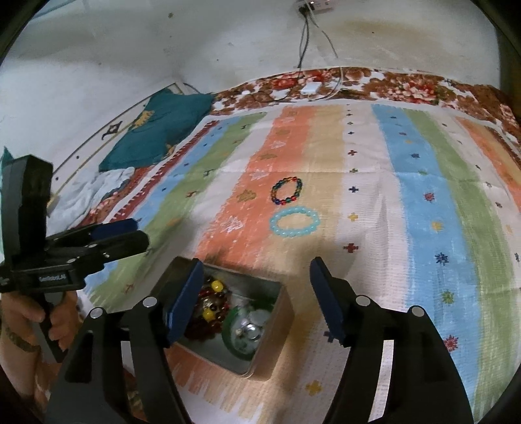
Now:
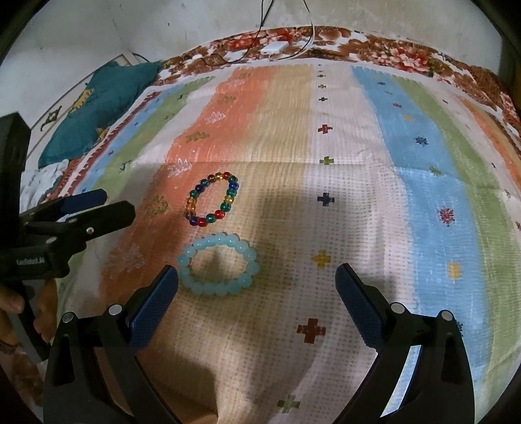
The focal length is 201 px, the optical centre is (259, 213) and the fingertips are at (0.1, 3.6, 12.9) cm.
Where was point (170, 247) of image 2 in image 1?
[262, 215]
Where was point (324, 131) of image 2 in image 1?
[352, 154]
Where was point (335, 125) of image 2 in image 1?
[359, 150]
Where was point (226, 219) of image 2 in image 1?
[297, 200]
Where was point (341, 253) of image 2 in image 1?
[363, 213]
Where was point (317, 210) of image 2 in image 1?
[349, 194]
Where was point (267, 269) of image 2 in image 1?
[324, 222]
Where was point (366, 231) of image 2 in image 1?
[376, 203]
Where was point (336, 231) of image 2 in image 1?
[360, 203]
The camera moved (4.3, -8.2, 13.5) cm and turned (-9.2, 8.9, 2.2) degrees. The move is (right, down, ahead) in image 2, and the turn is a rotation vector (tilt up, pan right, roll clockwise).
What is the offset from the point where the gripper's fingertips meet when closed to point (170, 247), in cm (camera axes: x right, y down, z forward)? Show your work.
Same point in image 1: (262, 215)
Lens distortion: small
Corrected for the turn = (262, 215) rotated by (9.2, -8.9, -2.2) degrees = (230, 183)
Disparity in y = 183 - 247 = -64 px
Pixels from centre = 183 - 213 = -30 px
Depth = (focal length · move down - pixels from centre · move ahead) / disparity = (201 · (-8.2) - (-30) · 13.5) / (-64) = (-1648.2 - (-405)) / (-64) = -1243.2 / (-64) = 19.4 cm
Right of the camera ≈ -9.4 cm
Down from the camera ≈ 3.5 cm
From the fingertips = (right, down, depth) - fingertips = (-9.4, 3.5, 19.4) - (0.1, 3.6, 12.9) = (-9.5, -0.1, 6.5) cm
Between the fingers? no
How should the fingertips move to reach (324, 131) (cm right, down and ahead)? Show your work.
Same point in image 1: (352, 154)
Lens distortion: too large to triangulate
Depth ≈ 24.1 cm
Right of the camera ≈ 8.6 cm
Down from the camera ≈ -10.9 cm
From the fingertips = (right, down, depth) - fingertips = (8.6, -10.9, 24.1) - (0.1, 3.6, 12.9) = (8.5, -14.5, 11.2) cm
Between the fingers? no
